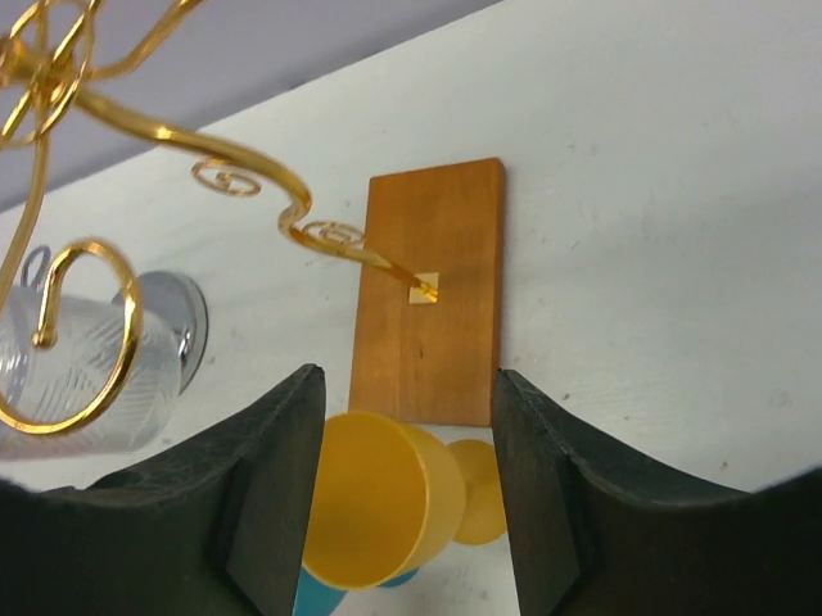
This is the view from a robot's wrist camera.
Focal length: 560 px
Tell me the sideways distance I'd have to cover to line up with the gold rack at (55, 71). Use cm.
11.9 to the left
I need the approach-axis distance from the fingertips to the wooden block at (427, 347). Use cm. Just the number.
17.3
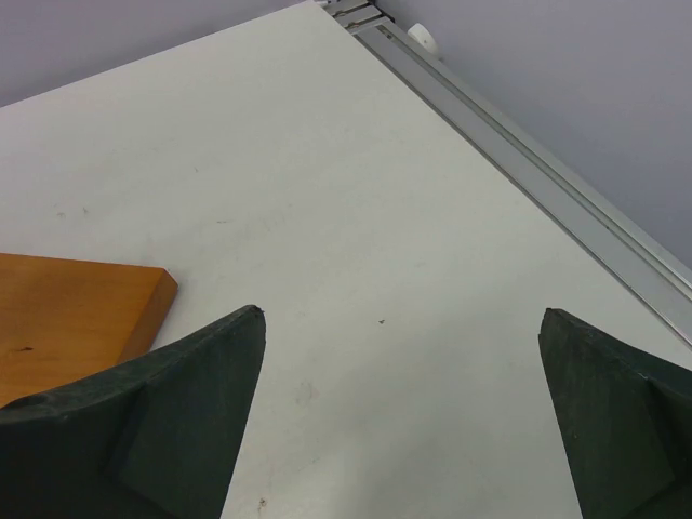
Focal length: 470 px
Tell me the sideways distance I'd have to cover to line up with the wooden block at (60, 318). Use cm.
18.9 to the left
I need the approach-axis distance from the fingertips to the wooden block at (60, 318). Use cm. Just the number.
5.6
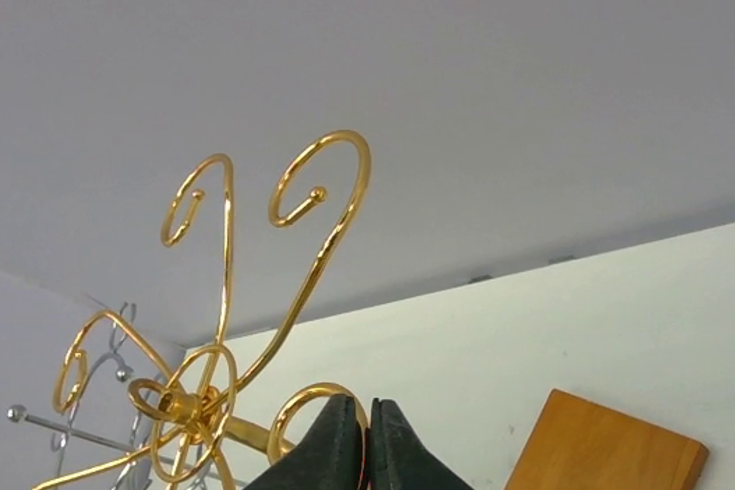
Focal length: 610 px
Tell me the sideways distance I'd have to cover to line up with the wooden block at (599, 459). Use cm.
16.4 to the right
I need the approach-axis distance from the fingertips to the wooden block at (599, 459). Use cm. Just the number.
12.6
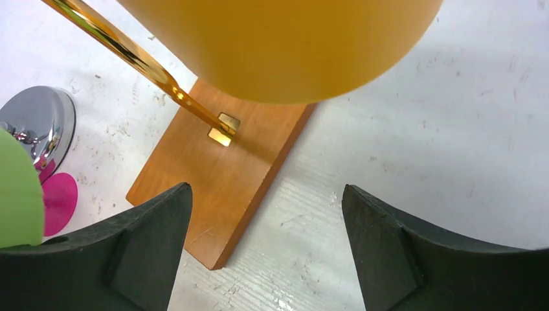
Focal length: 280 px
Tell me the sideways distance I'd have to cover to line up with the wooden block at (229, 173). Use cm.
3.4 to the left
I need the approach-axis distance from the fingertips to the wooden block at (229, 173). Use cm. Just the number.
6.1
